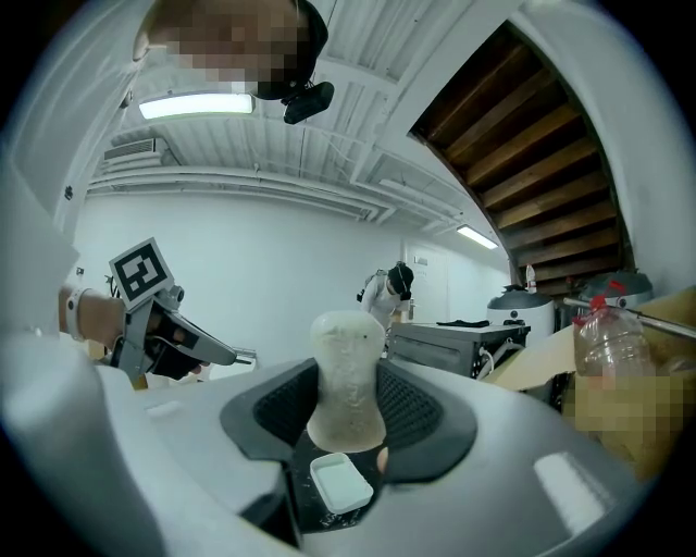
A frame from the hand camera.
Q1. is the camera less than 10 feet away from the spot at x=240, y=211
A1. Yes

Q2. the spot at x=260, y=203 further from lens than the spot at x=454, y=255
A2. No

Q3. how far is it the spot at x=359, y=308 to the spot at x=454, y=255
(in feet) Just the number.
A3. 7.6

